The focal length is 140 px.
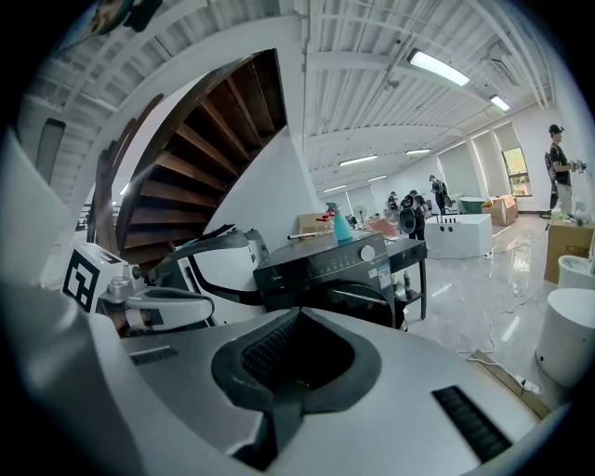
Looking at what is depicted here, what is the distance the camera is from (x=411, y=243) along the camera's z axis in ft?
3.427

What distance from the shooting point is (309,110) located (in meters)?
1.651

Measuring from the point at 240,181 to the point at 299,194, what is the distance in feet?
2.904

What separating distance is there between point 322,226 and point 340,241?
752 millimetres

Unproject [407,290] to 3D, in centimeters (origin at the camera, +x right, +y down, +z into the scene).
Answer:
(107.3, 51.0, 115.8)

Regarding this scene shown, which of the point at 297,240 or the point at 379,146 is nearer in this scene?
the point at 297,240

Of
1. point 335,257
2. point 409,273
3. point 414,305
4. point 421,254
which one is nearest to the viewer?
point 335,257

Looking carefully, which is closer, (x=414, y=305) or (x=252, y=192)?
(x=414, y=305)

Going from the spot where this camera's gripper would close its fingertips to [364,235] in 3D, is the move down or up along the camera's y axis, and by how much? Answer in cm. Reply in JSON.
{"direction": "up", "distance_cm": 7.0}

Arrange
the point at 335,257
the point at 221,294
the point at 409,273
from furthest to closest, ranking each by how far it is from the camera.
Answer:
the point at 409,273 > the point at 221,294 > the point at 335,257

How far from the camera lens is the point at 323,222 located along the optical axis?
1367 mm

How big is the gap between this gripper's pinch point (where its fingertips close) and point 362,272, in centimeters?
52.8

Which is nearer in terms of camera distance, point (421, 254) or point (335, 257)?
point (335, 257)

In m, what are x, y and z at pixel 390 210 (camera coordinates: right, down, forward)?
(3.769, -1.211, 5.193)

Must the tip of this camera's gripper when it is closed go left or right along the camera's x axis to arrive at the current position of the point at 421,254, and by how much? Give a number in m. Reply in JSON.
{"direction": "right", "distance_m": 1.014}

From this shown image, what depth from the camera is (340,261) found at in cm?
55.2

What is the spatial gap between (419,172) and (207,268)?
6.967m

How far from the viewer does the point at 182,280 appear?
647mm

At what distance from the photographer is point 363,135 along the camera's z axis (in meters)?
2.660

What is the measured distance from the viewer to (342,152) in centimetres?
340.5

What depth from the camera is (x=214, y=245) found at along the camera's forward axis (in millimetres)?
722

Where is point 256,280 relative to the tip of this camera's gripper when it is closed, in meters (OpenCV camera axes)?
(-0.185, 0.123, 0.473)

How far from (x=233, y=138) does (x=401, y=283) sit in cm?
248.4

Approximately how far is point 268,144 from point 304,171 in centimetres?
69.0

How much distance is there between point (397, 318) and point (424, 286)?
0.543m

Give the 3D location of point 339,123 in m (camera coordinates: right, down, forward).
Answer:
(0.754, -2.230, 2.178)

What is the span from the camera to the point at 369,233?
0.587m
